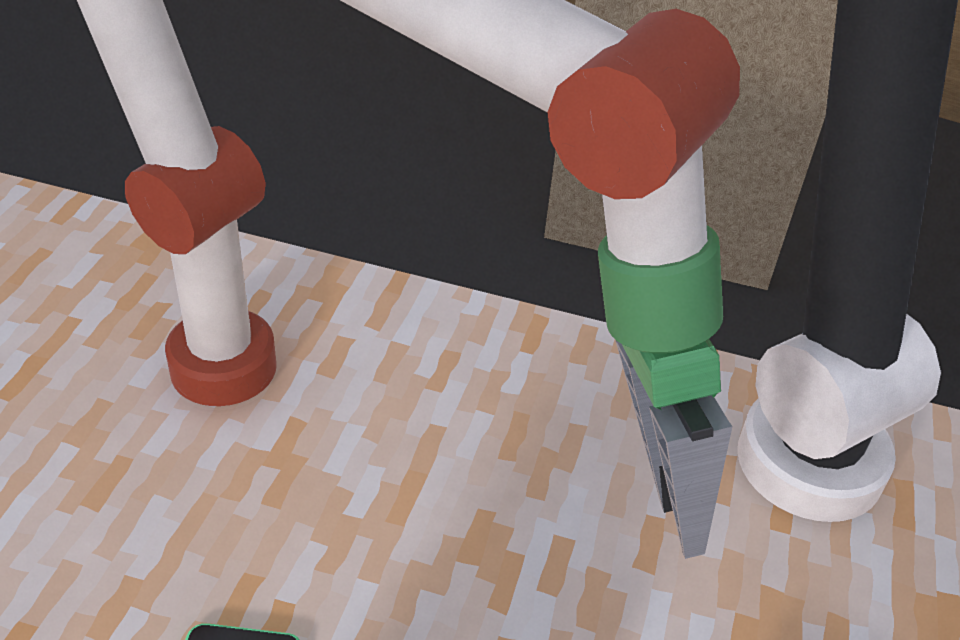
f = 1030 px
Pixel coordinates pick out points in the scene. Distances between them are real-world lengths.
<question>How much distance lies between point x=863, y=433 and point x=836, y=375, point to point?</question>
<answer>47 mm.</answer>
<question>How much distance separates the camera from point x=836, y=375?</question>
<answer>656 mm.</answer>
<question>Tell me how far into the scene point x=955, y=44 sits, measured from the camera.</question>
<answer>2815 mm.</answer>
